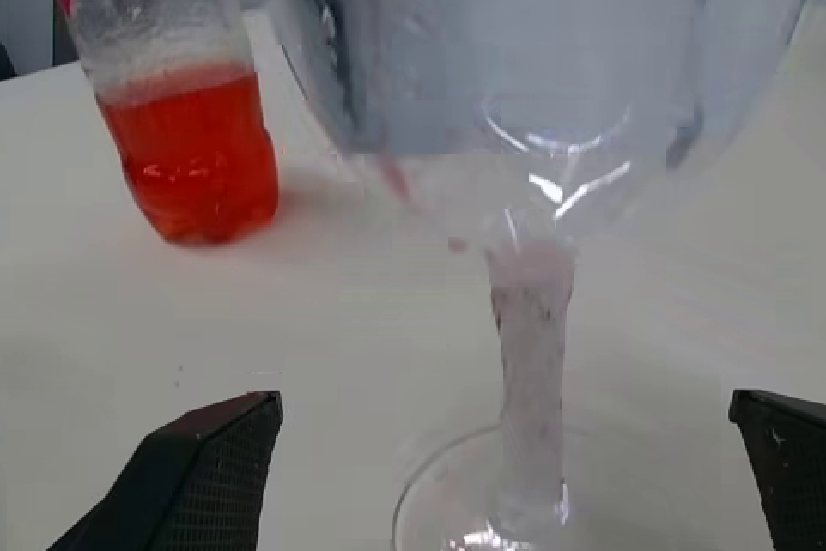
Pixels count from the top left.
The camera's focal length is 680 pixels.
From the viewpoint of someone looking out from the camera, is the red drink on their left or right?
Left
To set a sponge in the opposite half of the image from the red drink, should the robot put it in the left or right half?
Right
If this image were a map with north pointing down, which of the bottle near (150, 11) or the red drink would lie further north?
The red drink
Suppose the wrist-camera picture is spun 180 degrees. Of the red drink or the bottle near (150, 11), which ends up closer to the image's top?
The red drink
